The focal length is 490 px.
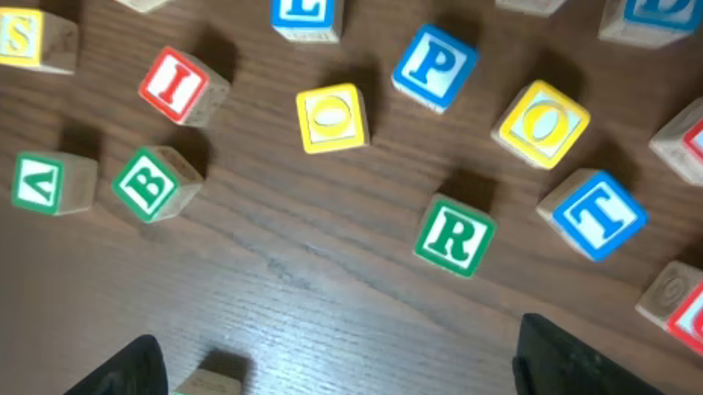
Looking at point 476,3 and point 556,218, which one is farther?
point 476,3

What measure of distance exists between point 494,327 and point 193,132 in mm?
198

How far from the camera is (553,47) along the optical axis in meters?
0.248

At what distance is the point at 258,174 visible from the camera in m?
0.274

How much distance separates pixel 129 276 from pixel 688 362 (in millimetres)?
306

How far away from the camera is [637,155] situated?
9.77 inches

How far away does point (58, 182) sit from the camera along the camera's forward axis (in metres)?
0.258

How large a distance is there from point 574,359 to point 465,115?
19.5 cm

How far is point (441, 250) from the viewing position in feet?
0.770

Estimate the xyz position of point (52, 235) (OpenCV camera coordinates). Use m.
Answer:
(-0.186, 0.024, 0.295)

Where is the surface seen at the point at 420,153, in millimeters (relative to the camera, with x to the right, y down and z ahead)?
(36, -23, 262)

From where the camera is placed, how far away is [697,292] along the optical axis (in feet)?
0.729

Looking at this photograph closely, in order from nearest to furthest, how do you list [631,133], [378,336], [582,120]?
[582,120], [631,133], [378,336]

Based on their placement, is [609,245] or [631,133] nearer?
[609,245]

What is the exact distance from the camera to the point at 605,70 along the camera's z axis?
9.70 inches

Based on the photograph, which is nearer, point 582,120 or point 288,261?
point 582,120

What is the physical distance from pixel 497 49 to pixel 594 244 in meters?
0.106

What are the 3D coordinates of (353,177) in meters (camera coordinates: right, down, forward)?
(0.001, -0.011, 0.267)

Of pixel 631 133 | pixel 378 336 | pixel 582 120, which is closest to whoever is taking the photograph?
pixel 582 120

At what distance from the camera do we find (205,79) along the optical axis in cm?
24.3

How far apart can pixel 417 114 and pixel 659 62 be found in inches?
4.65

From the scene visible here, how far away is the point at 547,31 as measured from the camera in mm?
248

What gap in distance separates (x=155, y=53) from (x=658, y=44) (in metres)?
0.261
